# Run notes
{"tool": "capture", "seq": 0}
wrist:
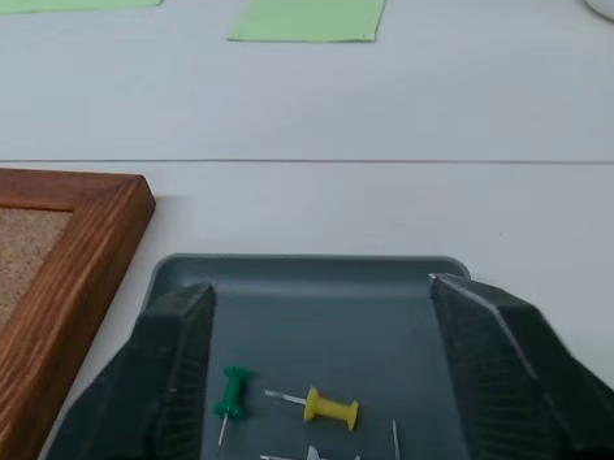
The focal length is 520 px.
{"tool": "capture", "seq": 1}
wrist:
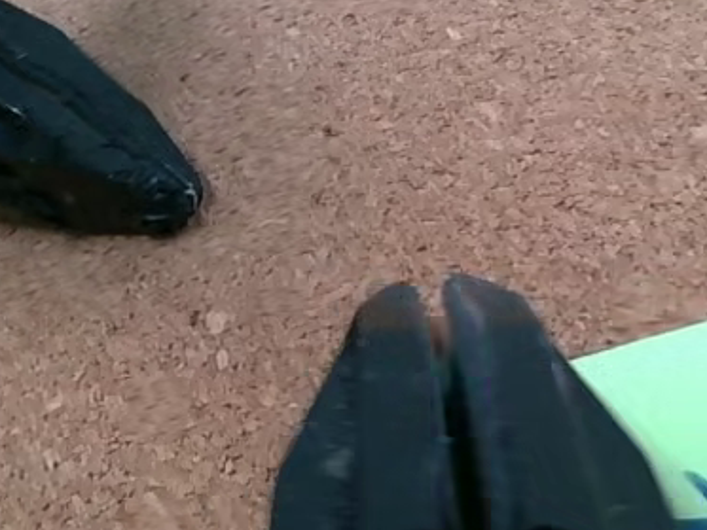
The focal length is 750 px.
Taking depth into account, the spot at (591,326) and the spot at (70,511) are 7.6 centimetres apart.
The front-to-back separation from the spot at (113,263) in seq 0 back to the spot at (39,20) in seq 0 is 14.7 centimetres.
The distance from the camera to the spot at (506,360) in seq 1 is 7.8 centimetres.
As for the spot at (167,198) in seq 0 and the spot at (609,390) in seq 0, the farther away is the spot at (167,198) in seq 0.
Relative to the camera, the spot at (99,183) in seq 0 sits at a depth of 18.6 centimetres.
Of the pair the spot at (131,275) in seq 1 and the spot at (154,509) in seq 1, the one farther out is the spot at (131,275) in seq 1.
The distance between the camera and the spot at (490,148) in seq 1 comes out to 13.0 centimetres.
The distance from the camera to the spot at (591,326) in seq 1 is 10.6 centimetres.
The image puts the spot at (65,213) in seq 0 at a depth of 18.0 centimetres.
